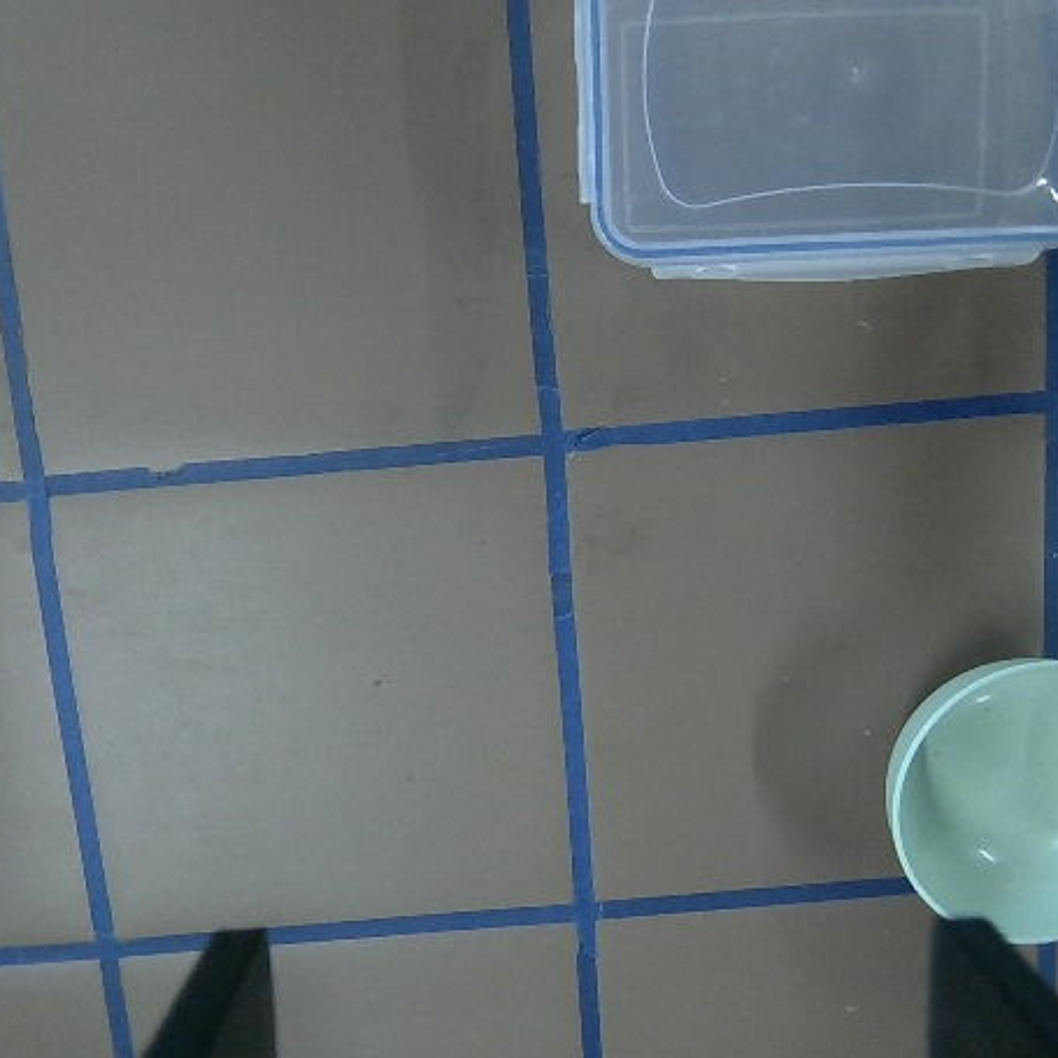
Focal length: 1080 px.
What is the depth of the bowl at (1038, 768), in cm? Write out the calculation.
Actual size ≈ 12.9 cm
Edge pixels: (1037, 661), (1037, 942)
Apparent size = 942 - 661 = 281 px
Distance = focal length · actual size / apparent size = 1080 · 12.9 / 281 = 49.6 cm
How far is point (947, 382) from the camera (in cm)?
50.6
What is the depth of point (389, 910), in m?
0.553
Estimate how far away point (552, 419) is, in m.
0.509
